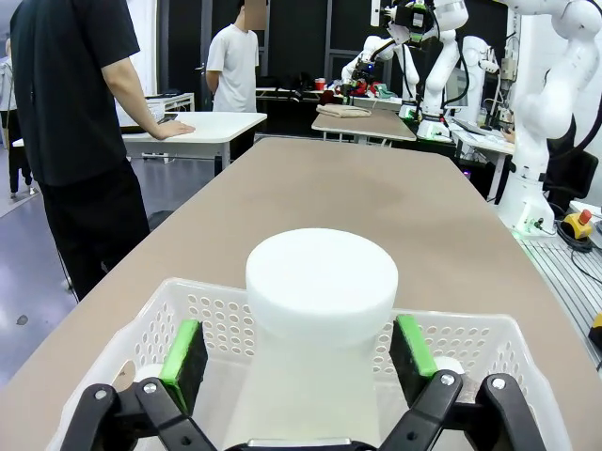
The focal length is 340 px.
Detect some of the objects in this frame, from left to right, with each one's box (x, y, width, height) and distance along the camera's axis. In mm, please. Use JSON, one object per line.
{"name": "white plastic basket", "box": [47, 279, 525, 172], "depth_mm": 240}
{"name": "white table", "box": [123, 112, 144, 56], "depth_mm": 1098}
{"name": "white table", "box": [147, 93, 48, 19], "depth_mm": 3741}
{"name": "white table", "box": [256, 87, 69, 14], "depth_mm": 4224}
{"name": "white table", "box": [311, 110, 106, 36], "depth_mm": 2039}
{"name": "beige folded cloth", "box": [317, 104, 55, 14], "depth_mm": 2217}
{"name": "white table", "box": [450, 126, 65, 74], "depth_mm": 1733}
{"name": "black chair", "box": [544, 151, 55, 62], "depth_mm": 2086}

